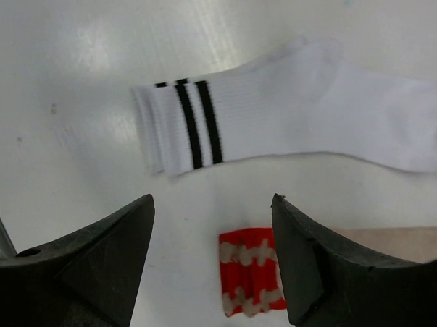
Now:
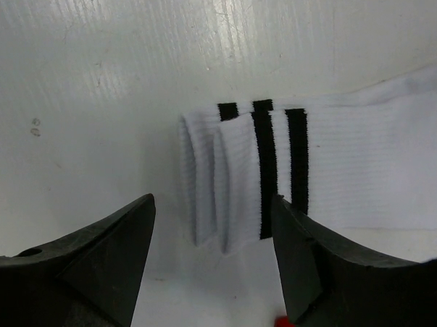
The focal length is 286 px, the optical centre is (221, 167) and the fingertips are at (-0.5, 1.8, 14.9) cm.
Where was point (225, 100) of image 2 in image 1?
[159, 81]
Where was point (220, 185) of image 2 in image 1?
[160, 133]
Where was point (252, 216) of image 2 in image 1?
[185, 152]
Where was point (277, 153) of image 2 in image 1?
[193, 108]
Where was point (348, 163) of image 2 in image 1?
[242, 111]
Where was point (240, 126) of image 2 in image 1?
[168, 92]
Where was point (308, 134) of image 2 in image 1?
[211, 94]
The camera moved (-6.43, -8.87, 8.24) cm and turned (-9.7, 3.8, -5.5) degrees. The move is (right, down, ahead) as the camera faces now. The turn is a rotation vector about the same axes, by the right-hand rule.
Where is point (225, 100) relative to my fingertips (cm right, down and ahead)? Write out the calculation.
Same point in image 1: (159, 81)
Lens distortion: small
Corrected for the turn = (159, 81) rotated by (9.7, -3.8, 5.5) degrees = (145, 16)
Disparity in y = 16 − 100 = -84 px
Pixels from centre = 16 − 167 = -151 px
Depth = (focal length × move down − pixels from centre × move ahead) / disparity = (286 × (-8.87) − (-151) × 8.24) / (-84) = (-2536.82 − (-1244.24)) / (-84) = -1292.58 / (-84) = 15.4 cm
Right of the camera = (x − centre x) × depth / focal length = (225 − 221) × 15.4 / 286 = 0.2 cm
Down from the camera = (y − centre y) × depth / focal length = (100 − 167) × 15.4 / 286 = -3.6 cm
Offset = (right, down, depth) − fingertips = (0.2, -3.6, 15.4) − (-0.5, 1.8, 14.9) = (0.7, -5.4, 0.5) cm
Is that point where the fingertips would close? no
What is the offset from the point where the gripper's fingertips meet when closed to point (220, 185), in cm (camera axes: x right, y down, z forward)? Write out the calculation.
Same point in image 1: (160, 133)
Lens distortion: small
Corrected for the turn = (160, 133) rotated by (9.7, -3.8, 5.5) degrees = (143, 74)
Disparity in y = 74 − 185 = -111 px
Pixels from centre = 74 − 167 = -93 px
Depth = (focal length × move down − pixels from centre × move ahead) / disparity = (286 × (-8.87) − (-93) × 8.24) / (-111) = (-2536.82 − (-766.32)) / (-111) = -1770.5 / (-111) = 16.0 cm
Right of the camera = (x − centre x) × depth / focal length = (220 − 221) × 16.0 / 286 = -0.1 cm
Down from the camera = (y − centre y) × depth / focal length = (185 − 167) × 16.0 / 286 = 1.0 cm
Offset = (right, down, depth) − fingertips = (-0.1, 1.0, 16.0) − (-0.5, 1.8, 14.9) = (0.4, -0.8, 1.1) cm
Is that point where the fingertips would close? maybe
